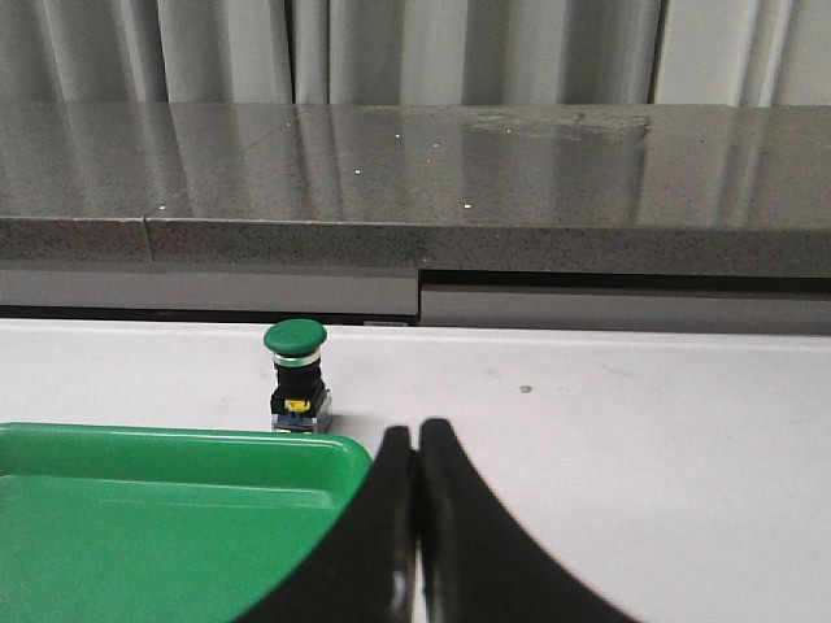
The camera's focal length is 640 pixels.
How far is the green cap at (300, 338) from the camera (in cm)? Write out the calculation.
True span ≈ 3.7 cm
Opposite edges: (264, 338), (325, 338)
Apparent span = 325 - 264 = 61 px
Distance = focal length * true span / apparent span = 640 * 3.7 / 61 = 38.8 cm
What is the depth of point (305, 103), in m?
1.004
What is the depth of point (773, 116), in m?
0.906
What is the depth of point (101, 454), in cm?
38.4
